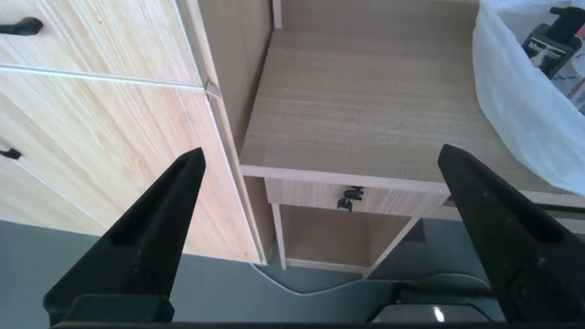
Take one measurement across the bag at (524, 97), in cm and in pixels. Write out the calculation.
Physical span ≈ 12.6 cm
Endpoints: (478, 97), (567, 97)
Span in pixels = 567 - 478 = 89 px
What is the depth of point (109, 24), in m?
0.30
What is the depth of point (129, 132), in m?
0.46
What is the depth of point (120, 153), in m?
0.51
